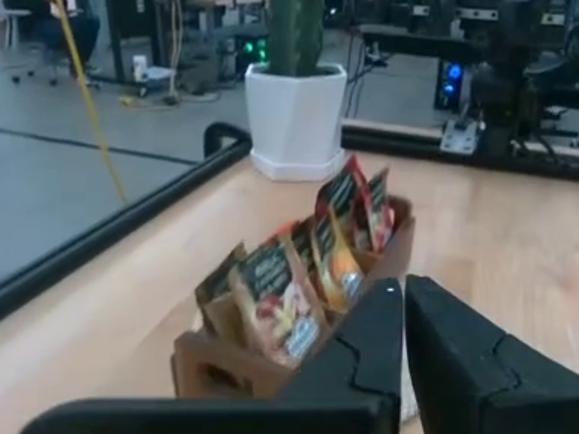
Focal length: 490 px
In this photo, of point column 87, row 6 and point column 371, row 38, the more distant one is point column 87, row 6.
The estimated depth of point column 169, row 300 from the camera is 0.42 metres.
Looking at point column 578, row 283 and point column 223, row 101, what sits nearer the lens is point column 578, row 283.
